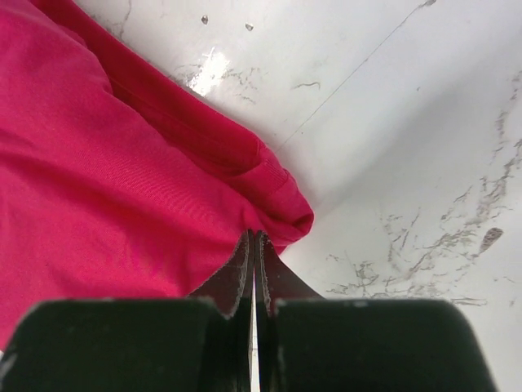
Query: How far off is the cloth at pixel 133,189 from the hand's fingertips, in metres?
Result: The fingertips are 0.07 metres from the cloth at pixel 133,189.
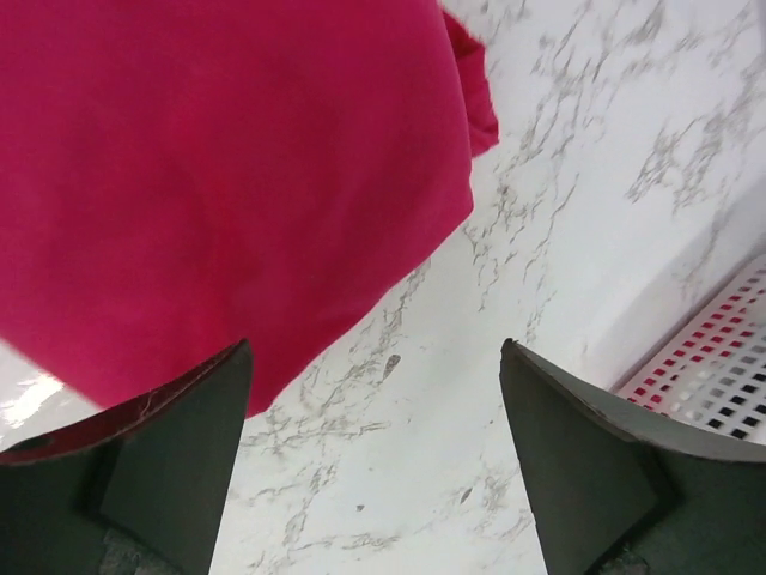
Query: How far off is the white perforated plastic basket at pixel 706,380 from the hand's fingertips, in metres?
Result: The fingertips are 0.26 metres from the white perforated plastic basket at pixel 706,380.
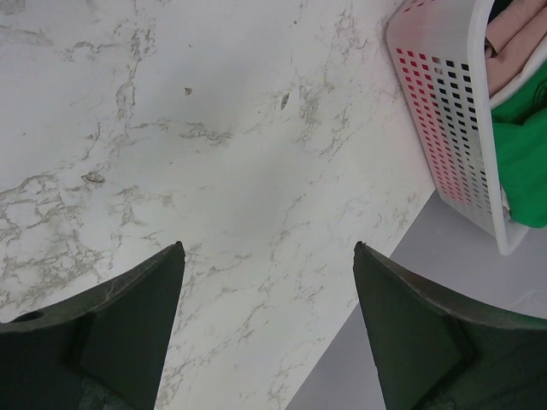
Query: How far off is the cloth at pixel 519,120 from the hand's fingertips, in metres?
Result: The fingertips are 0.25 metres from the cloth at pixel 519,120.
